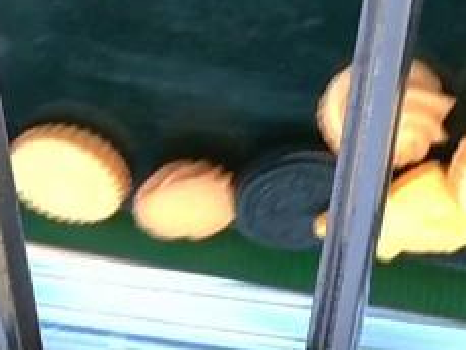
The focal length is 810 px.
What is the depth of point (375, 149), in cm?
8.4
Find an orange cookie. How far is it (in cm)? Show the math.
Position in the image: (184, 202)
Edges: (135, 200), (235, 200)
Size in the image = 235 - 135 = 100 px
True size ≈ 3.7 cm
Distance = focal length * true size / size in the image = 810 * 3.7 / 100 = 30.0 cm
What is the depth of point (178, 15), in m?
0.250
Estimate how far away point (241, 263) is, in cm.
32.7
